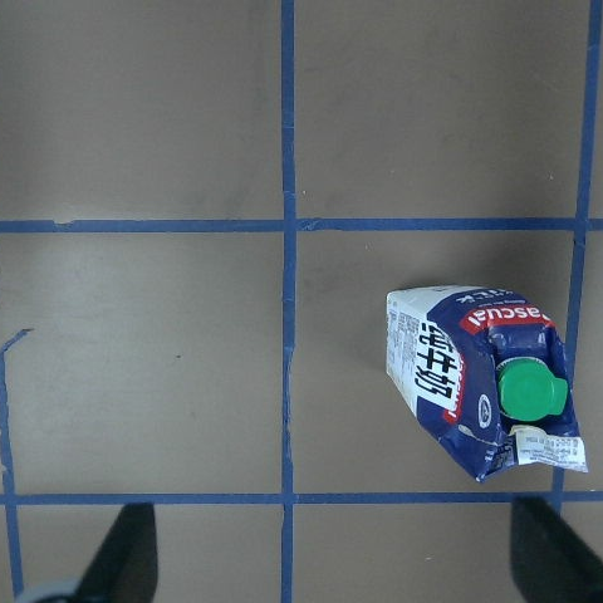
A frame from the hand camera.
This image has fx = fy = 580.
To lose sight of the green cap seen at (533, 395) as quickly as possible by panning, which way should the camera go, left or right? left
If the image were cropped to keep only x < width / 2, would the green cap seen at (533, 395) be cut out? yes
